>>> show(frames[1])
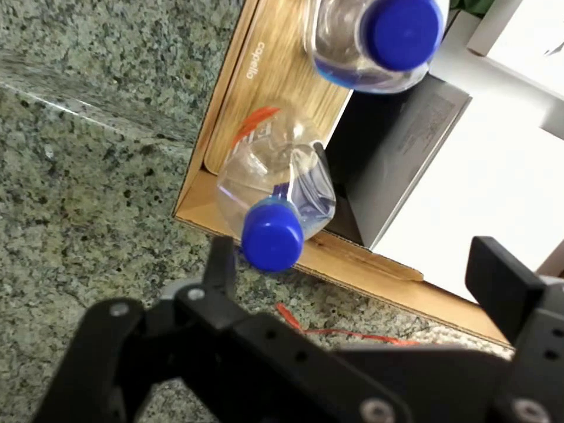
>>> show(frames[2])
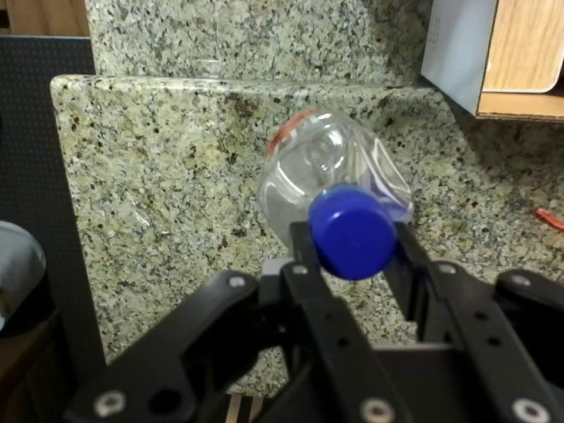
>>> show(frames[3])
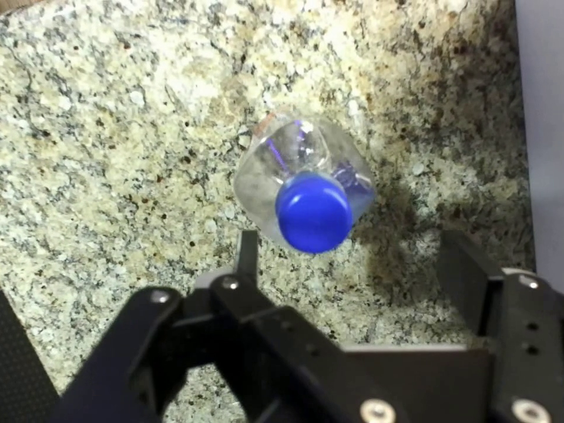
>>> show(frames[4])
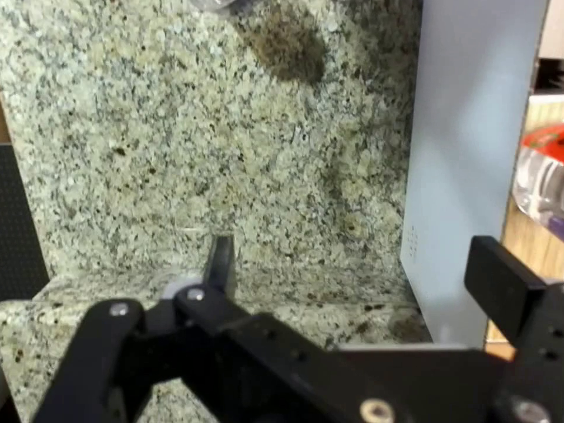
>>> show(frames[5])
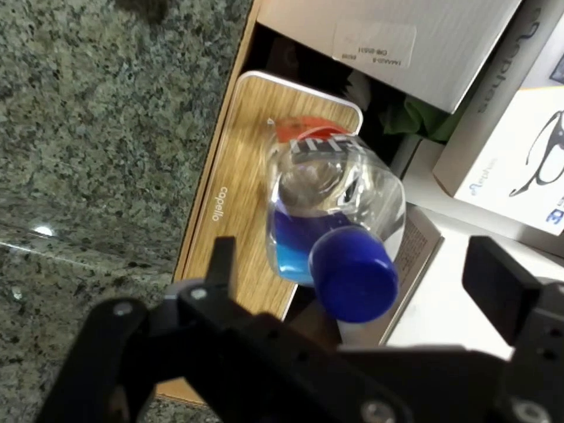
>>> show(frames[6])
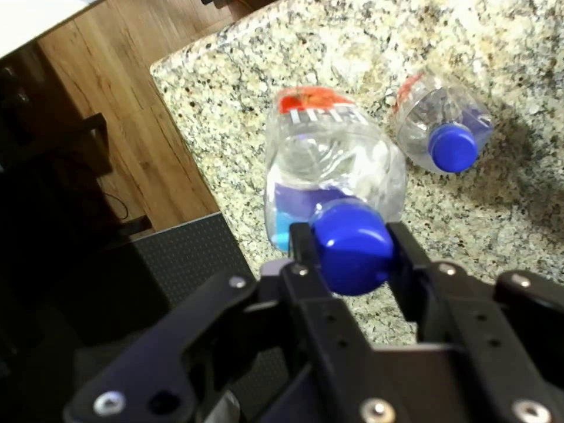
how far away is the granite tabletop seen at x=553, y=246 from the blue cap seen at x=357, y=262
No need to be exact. 453 millimetres.
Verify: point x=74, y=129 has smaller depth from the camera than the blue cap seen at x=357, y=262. No.
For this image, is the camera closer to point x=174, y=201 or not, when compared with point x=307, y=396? No.
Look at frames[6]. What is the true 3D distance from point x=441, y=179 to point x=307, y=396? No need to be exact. 450 millimetres.
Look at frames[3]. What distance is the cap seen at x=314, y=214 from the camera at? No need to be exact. 171 millimetres.
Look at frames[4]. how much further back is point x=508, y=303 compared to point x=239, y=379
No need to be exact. 39 millimetres.
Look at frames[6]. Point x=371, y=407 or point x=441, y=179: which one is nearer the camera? Point x=371, y=407.
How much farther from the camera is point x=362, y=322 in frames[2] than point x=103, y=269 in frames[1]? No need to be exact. 119 millimetres.
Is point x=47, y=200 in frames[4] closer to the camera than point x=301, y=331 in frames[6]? No.
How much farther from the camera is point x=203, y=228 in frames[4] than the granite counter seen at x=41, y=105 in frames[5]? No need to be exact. 71 millimetres.
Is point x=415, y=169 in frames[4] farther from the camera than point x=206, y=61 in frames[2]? No.
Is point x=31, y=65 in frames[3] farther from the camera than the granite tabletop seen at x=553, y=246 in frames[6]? No.
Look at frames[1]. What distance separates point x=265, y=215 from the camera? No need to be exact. 205 millimetres.
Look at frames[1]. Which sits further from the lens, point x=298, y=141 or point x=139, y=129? Point x=139, y=129.
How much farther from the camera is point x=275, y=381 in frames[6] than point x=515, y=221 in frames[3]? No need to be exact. 1466 millimetres.
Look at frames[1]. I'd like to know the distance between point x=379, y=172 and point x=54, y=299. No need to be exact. 400 millimetres.
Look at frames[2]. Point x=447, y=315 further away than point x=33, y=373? No.
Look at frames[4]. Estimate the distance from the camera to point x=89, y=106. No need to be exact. 476 millimetres.
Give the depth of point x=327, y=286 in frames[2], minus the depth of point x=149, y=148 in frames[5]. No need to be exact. -359 millimetres.
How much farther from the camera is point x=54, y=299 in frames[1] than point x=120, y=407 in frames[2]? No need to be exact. 426 millimetres.
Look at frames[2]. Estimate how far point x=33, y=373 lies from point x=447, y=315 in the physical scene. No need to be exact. 2003 millimetres.
